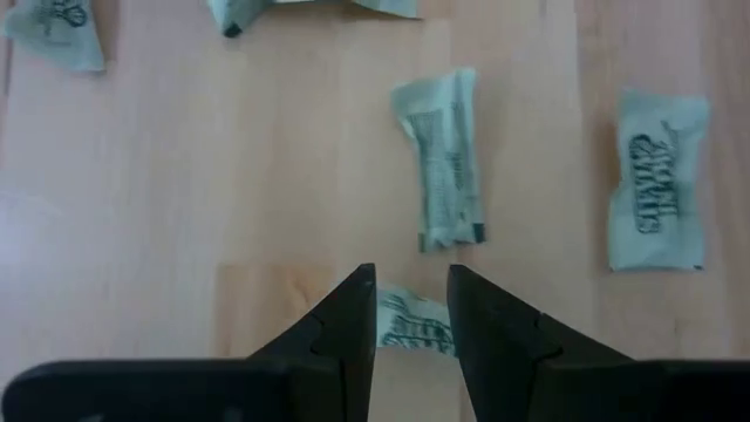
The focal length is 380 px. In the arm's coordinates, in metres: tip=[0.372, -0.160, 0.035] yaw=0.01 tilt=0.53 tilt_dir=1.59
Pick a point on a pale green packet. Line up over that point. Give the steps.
Pale green packet: pixel (654, 218)
Spot straight below the gripper: (408, 281)
Gap right in the image ≈ 0.081 m
Gap up in the image ≈ 0.020 m
Image right, in the arm's axes = (cos(yaw), sin(yaw)) = (cos(0.01), sin(0.01)) = (1.000, 0.010)
Image up, in the arm's axes = (-sin(yaw), cos(yaw)) = (-0.010, 1.000)
Move = gap right * image right + gap up * image up = 0.081 * (1.000, 0.010) + 0.020 * (-0.010, 1.000) = (0.081, 0.021) m
Target = tip + move = (0.372, -0.160) + (0.081, 0.021) = (0.453, -0.139) m
Length of the move = sqrt(0.081^2 + 0.021^2) = 0.084 m
Already lined up (within 0.02 m)? 0.084 >= 0.02, so no
